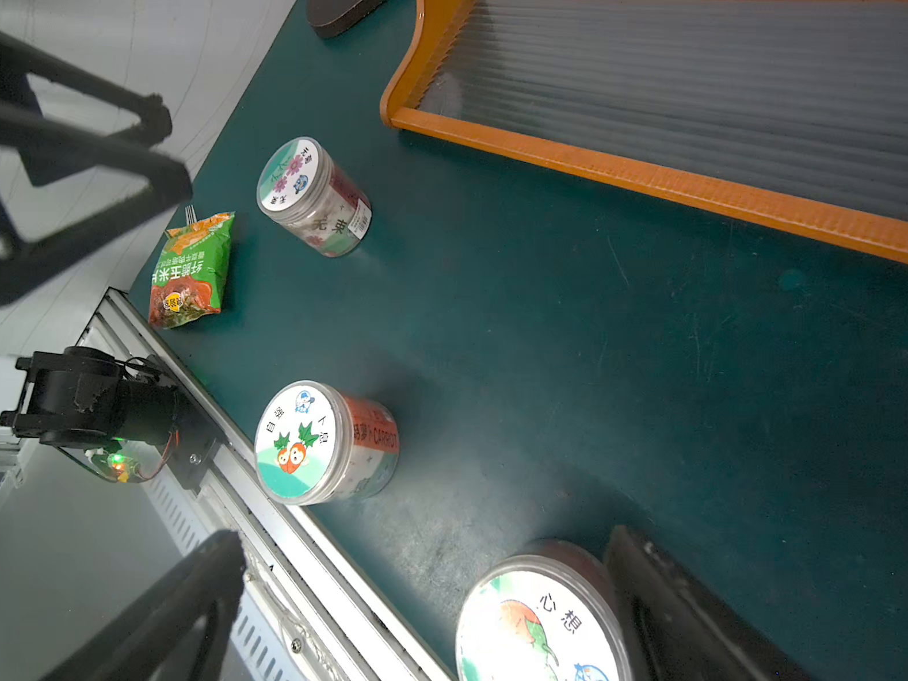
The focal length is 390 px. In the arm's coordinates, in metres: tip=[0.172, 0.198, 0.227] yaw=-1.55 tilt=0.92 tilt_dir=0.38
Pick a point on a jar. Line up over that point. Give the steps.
Jar: pixel (308, 195)
Spot straight below the gripper: (550, 520)
Error right in the image ≈ -0.177 m
Error up in the image ≈ 0.260 m
Image right, in the arm's axes = (cos(yaw), sin(yaw)) = (cos(-1.55), sin(-1.55)) = (0.021, -1.000)
Image up, in the arm's axes = (-sin(yaw), cos(yaw)) = (1.000, 0.021)
Move = error right × image right + error up × image up = -0.177 × (0.021, -1.000) + 0.260 × (1.000, 0.021) = (0.256, 0.182) m
New position = tip + move = (0.172, 0.198) + (0.256, 0.182) = (0.428, 0.380) m
Distance to move = √(0.256² + 0.182²) = 0.314 m
Already lined up (within 0.02 m)? 0.314 ≥ 0.02, so no
